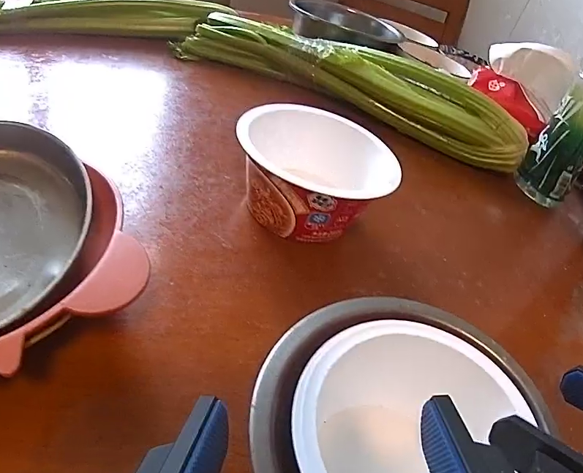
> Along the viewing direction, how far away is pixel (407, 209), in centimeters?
35.5 cm.
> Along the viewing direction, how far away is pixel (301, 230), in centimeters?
27.8 cm.
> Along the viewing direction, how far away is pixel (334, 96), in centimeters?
48.6 cm.
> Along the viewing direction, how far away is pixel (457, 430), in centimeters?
9.3 cm.
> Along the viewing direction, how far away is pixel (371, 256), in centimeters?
29.8 cm.
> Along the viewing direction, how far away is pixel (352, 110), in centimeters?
47.7 cm.
